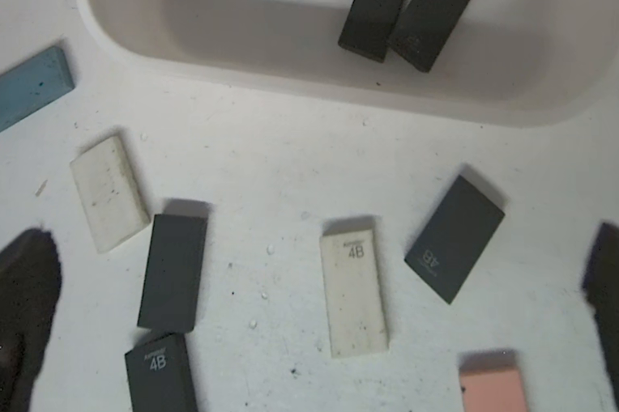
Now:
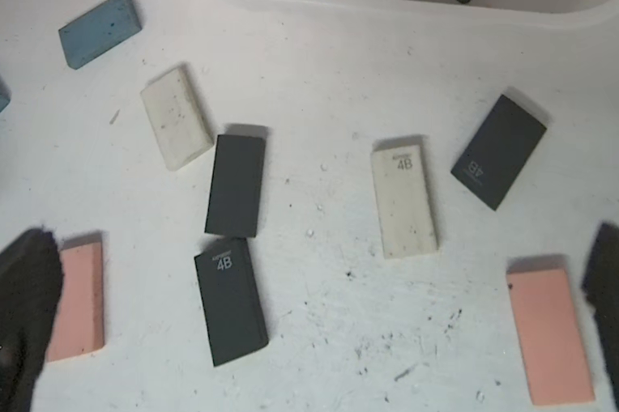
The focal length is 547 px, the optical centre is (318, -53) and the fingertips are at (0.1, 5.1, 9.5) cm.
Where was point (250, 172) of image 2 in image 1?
[189, 256]
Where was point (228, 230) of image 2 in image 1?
[162, 323]
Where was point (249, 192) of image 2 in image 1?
[188, 279]
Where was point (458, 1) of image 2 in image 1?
[417, 70]
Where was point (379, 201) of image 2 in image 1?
[328, 292]
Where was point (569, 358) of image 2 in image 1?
out of view
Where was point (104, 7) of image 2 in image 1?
[33, 63]
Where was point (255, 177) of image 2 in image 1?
[195, 261]
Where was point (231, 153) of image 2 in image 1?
[168, 235]
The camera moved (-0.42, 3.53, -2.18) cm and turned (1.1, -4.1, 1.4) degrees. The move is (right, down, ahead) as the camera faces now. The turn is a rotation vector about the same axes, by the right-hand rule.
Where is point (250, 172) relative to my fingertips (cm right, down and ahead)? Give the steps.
In image 1: (189, 256)
Lens distortion: small
Without the rotation = (189, 256) rotated by (-1.1, 4.1, -1.4) degrees = (236, 268)
Shift in y = 268 − 172 = 96 px
Pixels from centre = 268 − (-53) = 321 px
Depth = (focal length × move down − pixels from centre × move ahead) ÷ shift = (547 × 3.53 − 321 × (-2.18)) ÷ 96 = (1930.91 − (-699.78)) ÷ 96 = 2630.69 ÷ 96 = 27.4 cm
Right of the camera ≈ -3.4 cm
Down from the camera ≈ 10.5 cm
Offset = (right, down, depth) − fingertips = (-3.4, 10.5, 27.4) − (0.1, 5.1, 9.5) = (-3.5, 5.4, 17.9) cm
Between the fingers? no
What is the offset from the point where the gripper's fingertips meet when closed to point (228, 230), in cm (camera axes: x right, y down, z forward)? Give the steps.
In image 1: (162, 323)
Lens distortion: small
Without the rotation = (162, 323) rotated by (-1.1, 4.1, -1.4) degrees = (211, 335)
Shift in y = 335 − 230 = 105 px
Pixels from centre = 335 − (-53) = 388 px
Depth = (focal length × move down − pixels from centre × move ahead) ÷ shift = (547 × 3.53 − 388 × (-2.18)) ÷ 105 = (1930.91 − (-845.84)) ÷ 105 = 2776.75 ÷ 105 = 26.4 cm
Right of the camera ≈ -4.4 cm
Down from the camera ≈ 12.8 cm
Offset = (right, down, depth) − fingertips = (-4.4, 12.8, 26.4) − (0.1, 5.1, 9.5) = (-4.5, 7.7, 16.9) cm
Between the fingers? no
